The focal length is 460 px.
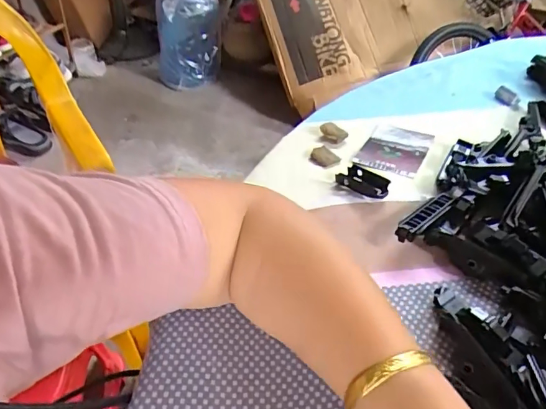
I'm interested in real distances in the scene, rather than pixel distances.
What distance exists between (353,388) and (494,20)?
2090 mm

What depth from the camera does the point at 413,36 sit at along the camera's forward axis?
7.693 ft

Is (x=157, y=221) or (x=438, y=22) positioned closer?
(x=157, y=221)

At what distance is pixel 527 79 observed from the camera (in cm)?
60.4

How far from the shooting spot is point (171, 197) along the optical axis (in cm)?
27.7

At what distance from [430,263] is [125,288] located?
0.764ft

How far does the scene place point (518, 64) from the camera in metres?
0.634

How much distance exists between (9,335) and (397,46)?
2.538 metres

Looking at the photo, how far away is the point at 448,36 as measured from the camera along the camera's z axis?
6.345 feet

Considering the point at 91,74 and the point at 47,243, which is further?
the point at 91,74

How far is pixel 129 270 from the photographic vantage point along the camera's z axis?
245 millimetres

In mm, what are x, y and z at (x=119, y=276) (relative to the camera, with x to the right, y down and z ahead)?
(-81, 38, 243)

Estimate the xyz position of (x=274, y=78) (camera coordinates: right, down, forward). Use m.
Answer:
(0.009, -0.716, 2.633)

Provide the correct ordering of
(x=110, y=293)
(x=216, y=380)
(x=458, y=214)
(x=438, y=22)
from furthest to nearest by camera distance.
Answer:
(x=438, y=22) > (x=458, y=214) > (x=216, y=380) > (x=110, y=293)

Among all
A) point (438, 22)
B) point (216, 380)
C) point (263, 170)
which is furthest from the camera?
point (438, 22)

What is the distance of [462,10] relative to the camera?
6.941 feet

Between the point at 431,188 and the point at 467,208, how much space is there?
0.040 metres

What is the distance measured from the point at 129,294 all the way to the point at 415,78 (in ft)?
1.563

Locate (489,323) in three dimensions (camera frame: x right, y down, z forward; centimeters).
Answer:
(14.3, 7.9, 30.6)

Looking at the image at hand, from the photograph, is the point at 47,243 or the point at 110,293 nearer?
the point at 47,243

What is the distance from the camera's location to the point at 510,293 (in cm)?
33.4

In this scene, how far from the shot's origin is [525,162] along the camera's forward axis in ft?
1.362

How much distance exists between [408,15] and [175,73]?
47.18 inches
